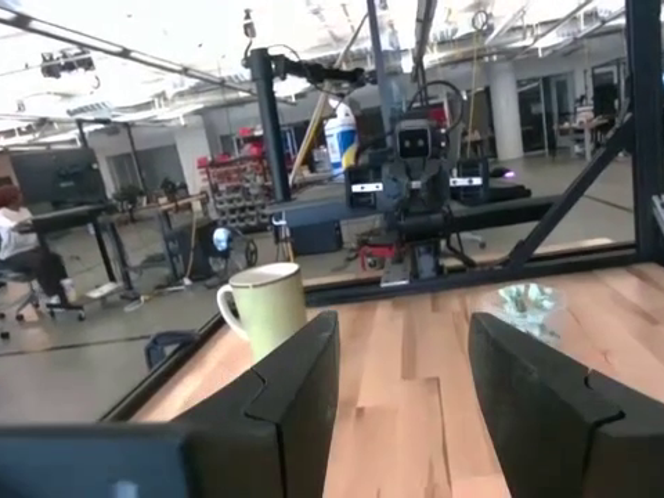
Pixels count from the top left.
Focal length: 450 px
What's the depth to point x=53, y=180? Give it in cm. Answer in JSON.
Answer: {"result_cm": 355.8}
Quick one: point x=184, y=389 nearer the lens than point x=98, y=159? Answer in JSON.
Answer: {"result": true}
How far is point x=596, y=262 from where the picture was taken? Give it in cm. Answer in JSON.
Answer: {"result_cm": 63.6}
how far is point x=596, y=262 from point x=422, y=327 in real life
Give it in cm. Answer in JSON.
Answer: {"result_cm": 29.2}
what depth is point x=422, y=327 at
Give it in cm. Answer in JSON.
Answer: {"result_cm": 57.9}
